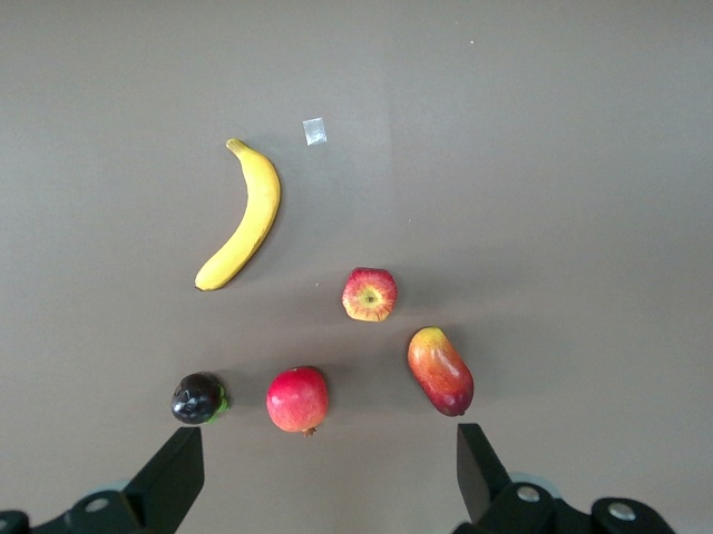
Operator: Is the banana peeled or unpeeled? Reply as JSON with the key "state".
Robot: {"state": "unpeeled"}
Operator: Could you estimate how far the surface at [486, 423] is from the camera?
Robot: 595 mm
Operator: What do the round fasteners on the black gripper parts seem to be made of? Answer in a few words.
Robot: Metal
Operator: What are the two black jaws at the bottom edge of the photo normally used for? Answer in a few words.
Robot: Gripping and picking up objects
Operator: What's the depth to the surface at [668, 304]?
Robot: 565 mm
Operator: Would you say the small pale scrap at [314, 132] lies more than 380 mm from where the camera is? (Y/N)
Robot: Y
